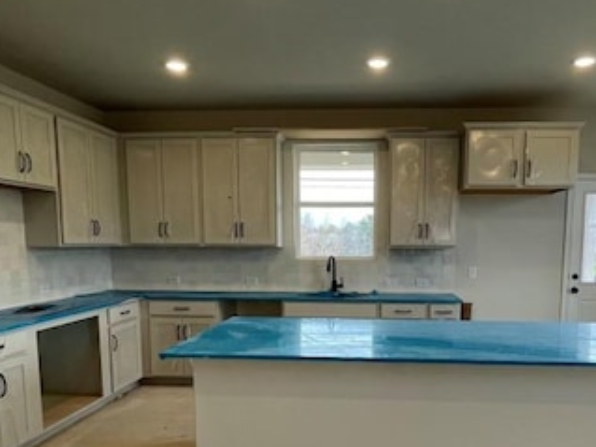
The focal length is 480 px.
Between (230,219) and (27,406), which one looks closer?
(27,406)

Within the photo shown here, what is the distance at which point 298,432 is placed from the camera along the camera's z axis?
244 cm

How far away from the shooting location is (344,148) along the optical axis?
505cm

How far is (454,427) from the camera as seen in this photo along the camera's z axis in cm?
228

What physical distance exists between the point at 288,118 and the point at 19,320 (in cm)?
308

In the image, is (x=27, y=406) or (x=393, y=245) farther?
(x=393, y=245)

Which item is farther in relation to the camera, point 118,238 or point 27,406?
point 118,238

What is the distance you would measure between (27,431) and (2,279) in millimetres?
1292

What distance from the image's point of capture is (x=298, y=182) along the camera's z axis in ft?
17.0

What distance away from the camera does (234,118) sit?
17.6 ft

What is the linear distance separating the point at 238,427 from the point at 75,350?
242 cm

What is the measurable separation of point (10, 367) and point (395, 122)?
12.9 feet

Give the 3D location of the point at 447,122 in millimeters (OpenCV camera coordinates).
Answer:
(1567, -995, 4992)

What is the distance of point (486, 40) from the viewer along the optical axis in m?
3.32

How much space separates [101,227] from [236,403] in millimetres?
2846

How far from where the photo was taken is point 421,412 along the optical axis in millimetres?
2313

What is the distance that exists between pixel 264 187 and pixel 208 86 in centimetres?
100

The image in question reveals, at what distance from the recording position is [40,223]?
429 cm

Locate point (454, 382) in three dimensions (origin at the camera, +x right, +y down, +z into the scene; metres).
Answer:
(0.81, 0.82, 2.29)

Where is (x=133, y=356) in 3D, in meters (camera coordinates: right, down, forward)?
(-1.54, 1.30, 4.66)

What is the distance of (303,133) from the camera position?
4.97 meters
